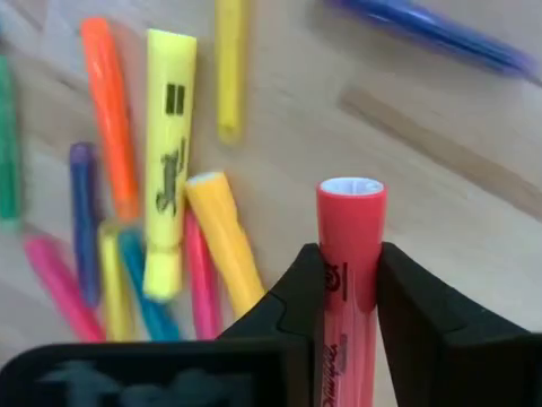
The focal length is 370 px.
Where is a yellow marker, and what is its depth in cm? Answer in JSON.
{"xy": [171, 46], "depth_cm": 13.8}
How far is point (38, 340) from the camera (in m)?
0.225
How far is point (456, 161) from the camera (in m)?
0.151
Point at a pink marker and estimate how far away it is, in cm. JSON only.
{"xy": [53, 271], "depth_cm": 19.7}
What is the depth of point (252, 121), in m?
0.159
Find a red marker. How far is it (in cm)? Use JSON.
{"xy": [351, 197], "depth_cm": 8.7}
